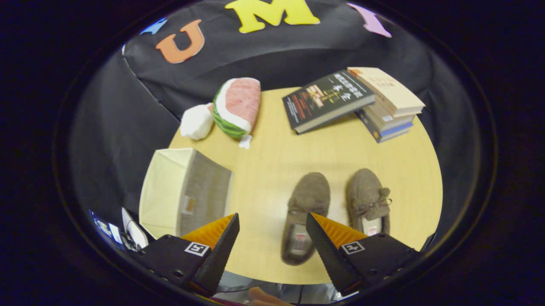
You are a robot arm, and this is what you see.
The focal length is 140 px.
[request] depth from camera for the watermelon-slice plush at pixel <237, 106>
[A] 645 millimeters [B] 211 millimeters [C] 369 millimeters [D] 1126 millimeters
[reply] C
[request] How far away from the viewer does the round wooden table at pixel <273, 169> sit?
[A] 1349 millimeters [B] 870 millimeters [C] 562 millimeters [D] 362 millimeters
[reply] D
[request] I want to know how far the round wooden table at pixel <273, 169> is from pixel <316, 113>.
[A] 212 millimeters [B] 98 millimeters [C] 45 millimeters
[reply] A
[request] In three-dimensional space, how far apart are pixel <171, 97> and the watermelon-slice plush at pixel <237, 106>?
[A] 728 millimeters [B] 1035 millimeters
[reply] A
[request] From the camera, how far is pixel <268, 249>?
[A] 1054 millimeters [B] 2150 millimeters [C] 517 millimeters [D] 254 millimeters
[reply] D
[request] How far apart are pixel <268, 249> and pixel <219, 211> in real space, point to point?
[A] 247 millimeters [B] 564 millimeters [C] 164 millimeters [D] 373 millimeters
[reply] C
